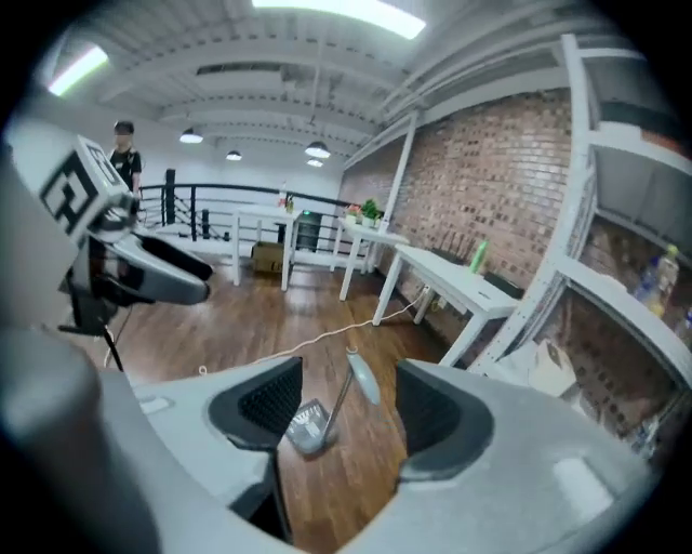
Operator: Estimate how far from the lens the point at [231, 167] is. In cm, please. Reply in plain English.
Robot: Looking through the camera, the point at [231, 167] is about 435 centimeters away.
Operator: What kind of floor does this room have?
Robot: The room has a brown wood-look floor.
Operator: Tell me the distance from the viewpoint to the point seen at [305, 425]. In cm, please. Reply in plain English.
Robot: The camera is separated from the point seen at [305, 425] by 61 centimeters.
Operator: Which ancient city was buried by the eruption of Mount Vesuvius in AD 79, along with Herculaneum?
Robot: Pompeii
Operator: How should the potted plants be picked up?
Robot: Hold the pot, keeping it upright
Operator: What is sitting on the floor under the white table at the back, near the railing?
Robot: A brown cardboard box
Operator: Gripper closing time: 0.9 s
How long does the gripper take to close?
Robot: 0.9 s
